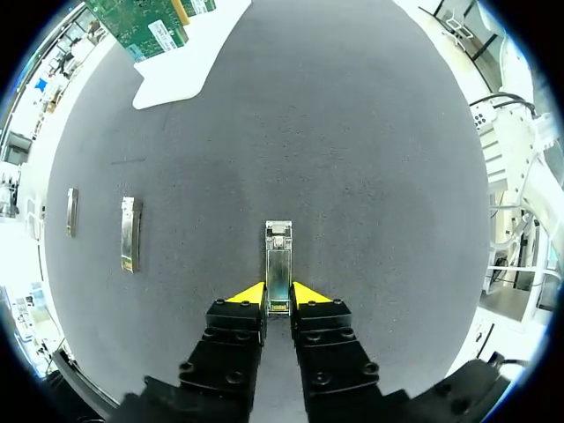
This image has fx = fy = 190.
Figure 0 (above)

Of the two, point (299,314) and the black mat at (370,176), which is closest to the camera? Point (299,314) is nearer.
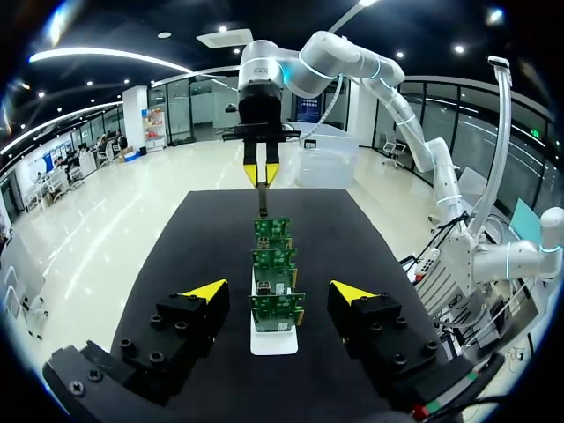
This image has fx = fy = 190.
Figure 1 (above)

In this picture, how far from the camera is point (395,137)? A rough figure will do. Estimated at 3949 millimetres.
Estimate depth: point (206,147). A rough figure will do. Depth: 4420 millimetres.
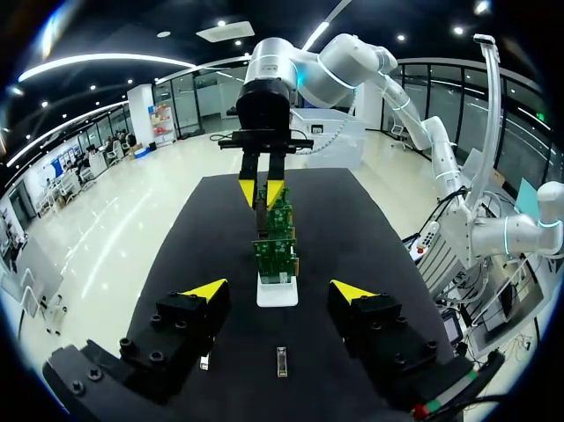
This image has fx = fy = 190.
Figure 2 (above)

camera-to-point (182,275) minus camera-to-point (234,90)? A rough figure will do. Something like -4089 millimetres.
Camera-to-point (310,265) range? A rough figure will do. Roughly 408 millimetres from the viewpoint.
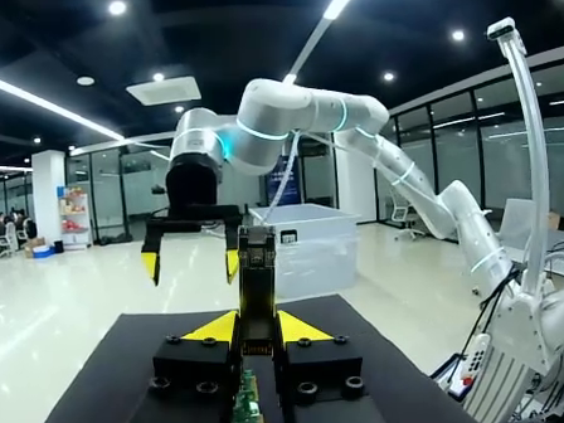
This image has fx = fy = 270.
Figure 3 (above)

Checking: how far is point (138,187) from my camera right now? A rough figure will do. It's roughly 5152 millimetres from the lens.
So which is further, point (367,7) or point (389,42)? Point (389,42) is further away.
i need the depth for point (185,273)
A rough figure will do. Somewhere near 3247 millimetres.
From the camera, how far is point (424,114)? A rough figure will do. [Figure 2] I'd say 3083 millimetres.
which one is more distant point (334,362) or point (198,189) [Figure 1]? Point (198,189) sits farther back.
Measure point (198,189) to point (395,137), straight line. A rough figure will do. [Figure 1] Approximately 4714 millimetres.
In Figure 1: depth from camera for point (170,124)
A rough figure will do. Approximately 4547 millimetres.
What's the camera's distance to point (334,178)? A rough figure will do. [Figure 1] 2538 millimetres, roughly.
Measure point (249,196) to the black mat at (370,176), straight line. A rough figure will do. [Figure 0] Estimated: 78 millimetres.
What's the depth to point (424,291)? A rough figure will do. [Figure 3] Roughly 2338 millimetres.
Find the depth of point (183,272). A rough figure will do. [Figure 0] Estimated at 106 millimetres.
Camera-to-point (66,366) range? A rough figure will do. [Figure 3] About 1162 millimetres from the camera.
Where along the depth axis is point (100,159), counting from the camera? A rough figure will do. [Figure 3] Close to 4896 millimetres.
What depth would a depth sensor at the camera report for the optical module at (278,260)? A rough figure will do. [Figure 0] Around 106 millimetres.
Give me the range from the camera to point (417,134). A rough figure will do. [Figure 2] Point (417,134) sits about 594 millimetres away.
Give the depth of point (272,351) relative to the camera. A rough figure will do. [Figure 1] Approximately 250 millimetres.
